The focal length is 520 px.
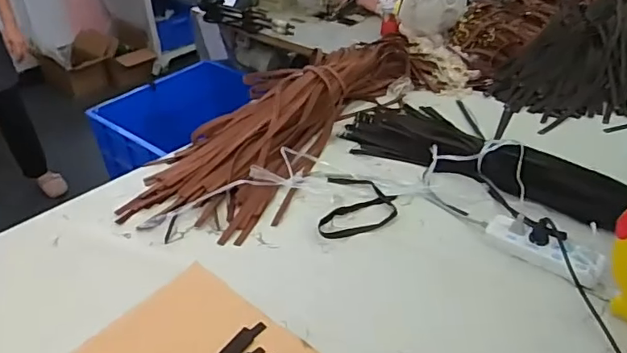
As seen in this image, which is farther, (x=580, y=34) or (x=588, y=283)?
(x=580, y=34)

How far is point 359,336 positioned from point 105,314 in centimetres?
46.7

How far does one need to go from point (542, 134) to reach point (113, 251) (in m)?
1.055

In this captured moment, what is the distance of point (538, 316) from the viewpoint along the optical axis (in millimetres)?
827

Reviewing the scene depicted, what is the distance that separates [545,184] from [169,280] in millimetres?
751

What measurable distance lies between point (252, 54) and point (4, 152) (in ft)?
3.915

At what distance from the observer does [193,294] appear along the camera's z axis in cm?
94.7

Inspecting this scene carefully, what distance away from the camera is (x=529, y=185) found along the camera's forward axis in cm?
104.2

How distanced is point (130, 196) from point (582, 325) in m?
0.916

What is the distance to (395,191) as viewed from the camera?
1131mm

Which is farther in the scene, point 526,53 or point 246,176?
point 526,53

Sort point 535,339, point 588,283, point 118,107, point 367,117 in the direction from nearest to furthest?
point 535,339 → point 588,283 → point 367,117 → point 118,107

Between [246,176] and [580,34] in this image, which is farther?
[580,34]

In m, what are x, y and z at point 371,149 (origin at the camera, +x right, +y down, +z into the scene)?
(0.139, -0.065, 1.258)

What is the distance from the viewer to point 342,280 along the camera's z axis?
0.920 m

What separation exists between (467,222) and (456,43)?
2.756 ft

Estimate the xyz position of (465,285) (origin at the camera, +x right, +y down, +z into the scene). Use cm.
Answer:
(26.0, 18.7, 89.1)

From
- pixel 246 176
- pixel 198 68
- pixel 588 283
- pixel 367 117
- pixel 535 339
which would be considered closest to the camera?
pixel 535 339

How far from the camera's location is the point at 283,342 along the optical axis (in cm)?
83.4

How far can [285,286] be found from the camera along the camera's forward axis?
93.6 centimetres

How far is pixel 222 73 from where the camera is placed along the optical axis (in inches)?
87.65

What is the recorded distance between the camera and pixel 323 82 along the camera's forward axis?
1.337 metres

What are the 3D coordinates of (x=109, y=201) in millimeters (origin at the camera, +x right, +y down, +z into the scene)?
(-451, 56, 1150)
